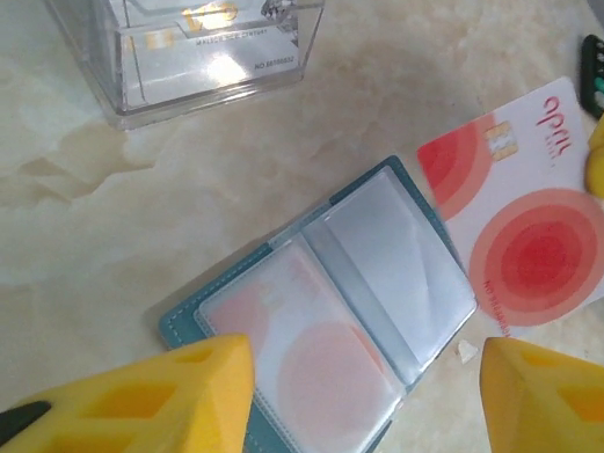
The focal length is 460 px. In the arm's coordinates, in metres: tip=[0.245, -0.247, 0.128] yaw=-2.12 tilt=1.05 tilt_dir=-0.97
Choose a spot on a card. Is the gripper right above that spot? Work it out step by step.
Card: at (529, 232)
Spot straight below the gripper: (199, 384)
Gap right in the image ≈ 0.072 m
Gap up in the image ≈ 0.045 m
Image right, in the arm's axes = (cos(yaw), sin(yaw)) = (cos(-2.12), sin(-2.12)) = (-0.522, -0.853)
Image up, in the arm's axes = (-sin(yaw), cos(yaw)) = (0.853, -0.522)
Move = gap right × image right + gap up × image up = 0.072 × (-0.522, -0.853) + 0.045 × (0.853, -0.522) = (0.001, -0.085) m
Target = tip + move = (0.245, -0.247) + (0.001, -0.085) = (0.246, -0.332) m
Length of the move = √(0.001² + (-0.085)²) = 0.085 m
Lined up (within 0.02 m)? 0.085 ≥ 0.02, so no
